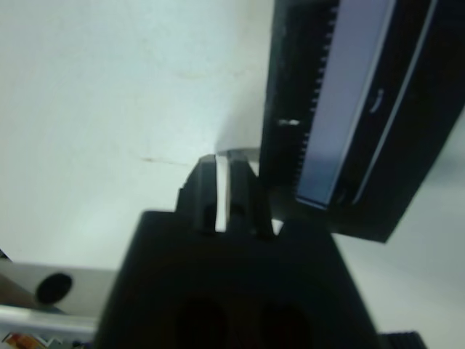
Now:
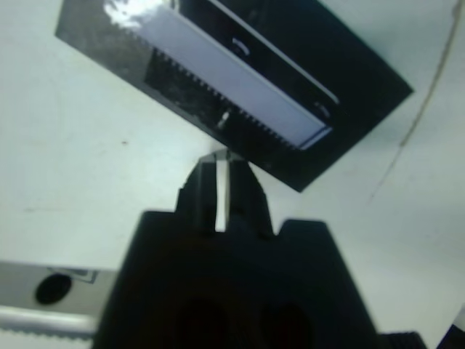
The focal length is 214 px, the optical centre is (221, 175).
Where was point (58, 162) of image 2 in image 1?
[201, 107]
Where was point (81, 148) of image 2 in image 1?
[239, 91]
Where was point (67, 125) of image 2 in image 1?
[234, 55]
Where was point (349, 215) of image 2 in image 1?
out of view
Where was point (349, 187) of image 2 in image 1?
out of view
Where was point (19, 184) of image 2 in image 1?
[144, 129]
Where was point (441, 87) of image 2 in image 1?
out of view
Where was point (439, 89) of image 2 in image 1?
out of view
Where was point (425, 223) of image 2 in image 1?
out of view
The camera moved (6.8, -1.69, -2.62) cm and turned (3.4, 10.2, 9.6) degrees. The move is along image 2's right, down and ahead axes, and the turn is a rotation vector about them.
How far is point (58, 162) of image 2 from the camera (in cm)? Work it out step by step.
Same point in image 1: (201, 107)
Lens distortion: small
Without the rotation = (201, 107) rotated by (-3.4, -10.2, -9.6) degrees = (152, 126)
Disparity in x = 152 - 58 = 94 px
Pixels from centre = 152 - 221 = -69 px
Depth = (focal length * move right - pixels from centre * move ahead) / disparity = (214 * 6.8 - (-69) * (-2.62)) / 94 = (1455.2 - 180.78) / 94 = 1274.42 / 94 = 13.6 cm
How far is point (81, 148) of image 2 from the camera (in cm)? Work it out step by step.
Same point in image 1: (239, 91)
Lens distortion: small
Without the rotation = (239, 91) rotated by (-3.4, -10.2, -9.6) degrees = (188, 106)
Disparity in x = 188 - 81 = 107 px
Pixels from centre = 188 - 221 = -33 px
Depth = (focal length * move right - pixels from centre * move ahead) / disparity = (214 * 6.8 - (-33) * (-2.62)) / 107 = (1455.2 - 86.46) / 107 = 1368.74 / 107 = 12.8 cm
